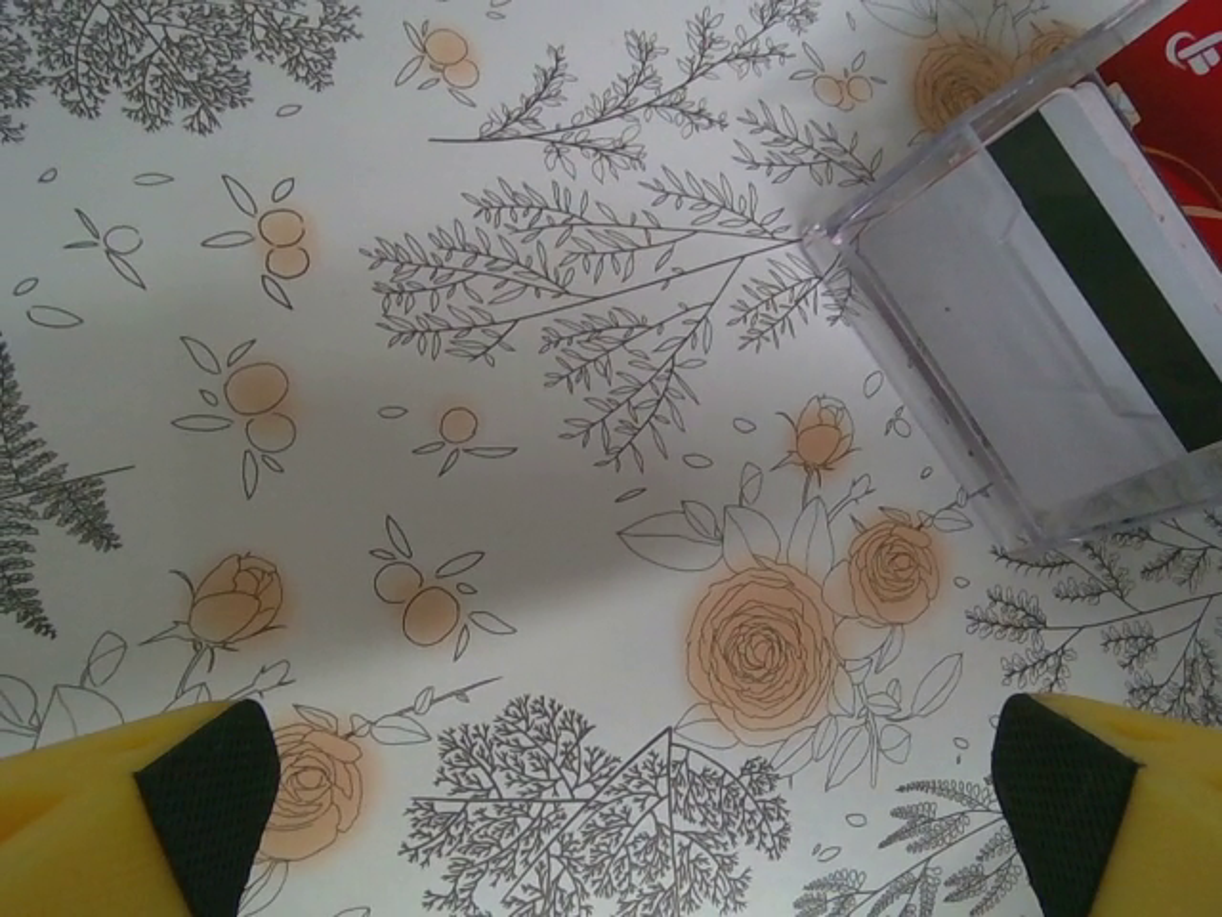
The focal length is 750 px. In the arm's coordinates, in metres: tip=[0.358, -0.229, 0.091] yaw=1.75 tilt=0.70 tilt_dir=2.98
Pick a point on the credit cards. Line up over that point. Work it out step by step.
Credit cards: at (1123, 256)
Where the gripper would land: (540, 682)
Offset right in the image: about 0.123 m
Offset up in the image: about 0.091 m
Image right, in the arm's axes = (cos(yaw), sin(yaw)) = (cos(1.75), sin(1.75)) = (-0.178, 0.984)
Image up, in the arm's axes = (-sin(yaw), cos(yaw)) = (-0.984, -0.178)
Move = offset right * image right + offset up * image up = 0.123 * (-0.178, 0.984) + 0.091 * (-0.984, -0.178) = (-0.111, 0.105) m
Target = tip + move = (0.358, -0.229) + (-0.111, 0.105) = (0.247, -0.124) m
Distance to move = sqrt((-0.111)^2 + 0.105^2) = 0.153 m
Already lined up (within 0.02 m)? 0.153 >= 0.02, so no
